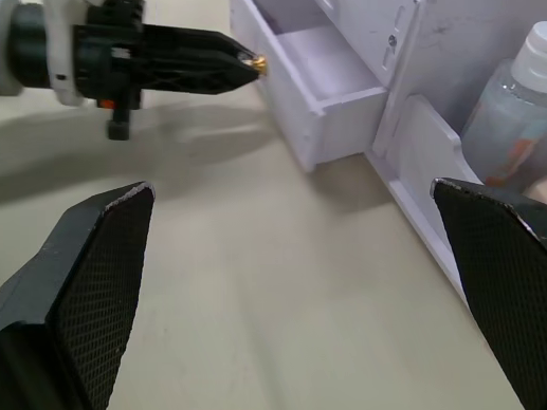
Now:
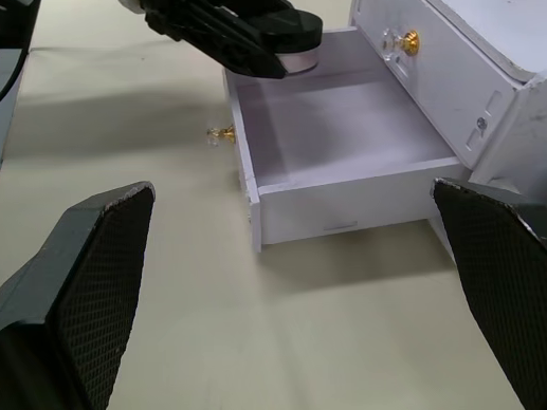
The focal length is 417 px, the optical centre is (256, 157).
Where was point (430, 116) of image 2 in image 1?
[352, 43]
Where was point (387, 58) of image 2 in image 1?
out of view
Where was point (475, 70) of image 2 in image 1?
out of view
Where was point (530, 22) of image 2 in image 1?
out of view
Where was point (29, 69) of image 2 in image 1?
out of view
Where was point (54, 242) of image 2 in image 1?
on the gripper
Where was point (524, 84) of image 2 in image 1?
out of view
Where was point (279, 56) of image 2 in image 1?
moved
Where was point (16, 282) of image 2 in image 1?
on the gripper
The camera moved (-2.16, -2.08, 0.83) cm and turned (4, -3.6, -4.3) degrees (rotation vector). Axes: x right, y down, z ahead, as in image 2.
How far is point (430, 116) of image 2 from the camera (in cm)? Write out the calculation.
In image 1: (352, 43)
Lens distortion: small
Corrected for the turn = (352, 43) rotated by (-4, 3.6, 4.3) degrees = (386, 81)
Disparity in x = 386 - 430 = -44 px
Pixels from centre = 386 - 256 = 130 px
Depth = (focal length · move right - pixels from centre · move ahead) / disparity = (417 · (-2.16) - 130 · 0.83) / (-44) = (-900.72 - 107.9) / (-44) = -1008.62 / (-44) = 22.9 cm
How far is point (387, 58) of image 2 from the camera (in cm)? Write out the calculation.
In image 1: out of view, so can't triangulate
Depth ≈ 25.0 cm
